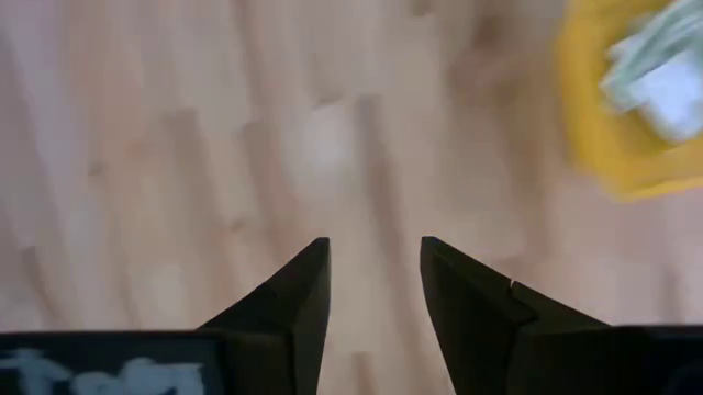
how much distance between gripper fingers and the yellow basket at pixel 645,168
19 centimetres
